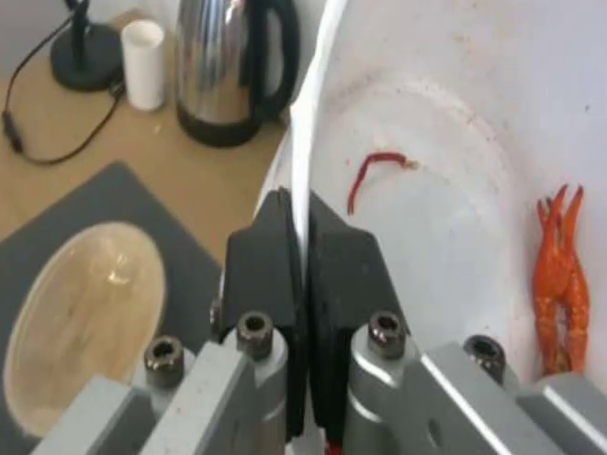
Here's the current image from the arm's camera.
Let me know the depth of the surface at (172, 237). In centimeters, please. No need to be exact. 63
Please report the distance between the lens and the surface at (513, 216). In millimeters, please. 227
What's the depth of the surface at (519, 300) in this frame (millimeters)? 224
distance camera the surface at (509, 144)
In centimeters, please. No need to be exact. 22
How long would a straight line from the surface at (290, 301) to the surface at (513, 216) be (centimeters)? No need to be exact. 17
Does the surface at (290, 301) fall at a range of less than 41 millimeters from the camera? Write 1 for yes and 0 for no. 0
